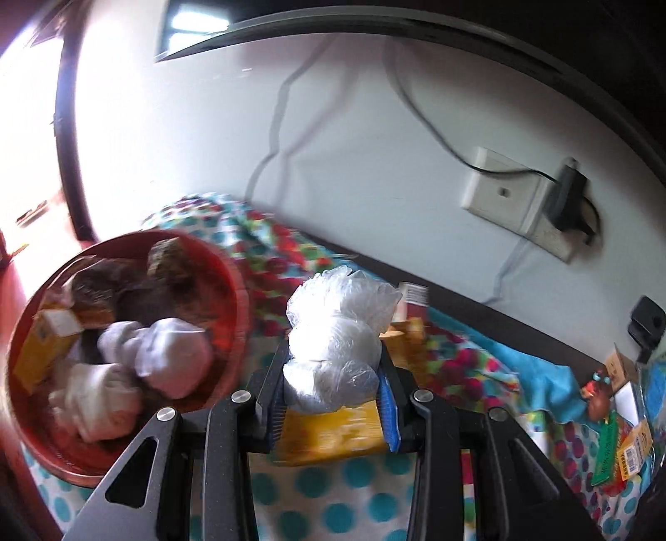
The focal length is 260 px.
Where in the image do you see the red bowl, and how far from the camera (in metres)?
[232, 287], 0.256 metres

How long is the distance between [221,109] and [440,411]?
508mm

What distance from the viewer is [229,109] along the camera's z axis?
34.8cm

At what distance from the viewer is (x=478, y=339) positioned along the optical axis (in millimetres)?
265

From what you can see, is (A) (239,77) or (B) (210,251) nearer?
(B) (210,251)

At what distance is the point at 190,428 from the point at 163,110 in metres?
0.669

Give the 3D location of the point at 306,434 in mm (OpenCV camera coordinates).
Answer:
(-17, 103, 152)

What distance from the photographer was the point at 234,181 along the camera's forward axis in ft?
1.411

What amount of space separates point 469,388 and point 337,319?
0.202m

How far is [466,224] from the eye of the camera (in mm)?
295

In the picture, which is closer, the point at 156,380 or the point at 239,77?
the point at 156,380

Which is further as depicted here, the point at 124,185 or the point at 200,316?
the point at 124,185

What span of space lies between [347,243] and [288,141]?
18.5 centimetres

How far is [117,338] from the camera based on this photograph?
157 mm

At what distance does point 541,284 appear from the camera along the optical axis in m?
0.276

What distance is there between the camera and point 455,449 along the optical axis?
5.0 centimetres

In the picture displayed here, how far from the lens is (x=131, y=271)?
26.1 centimetres

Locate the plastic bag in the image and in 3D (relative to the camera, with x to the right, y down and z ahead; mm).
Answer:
[337,350], at (2, 26, 98)

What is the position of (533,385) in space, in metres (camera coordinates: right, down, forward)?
(0.234, 0.120, 0.210)
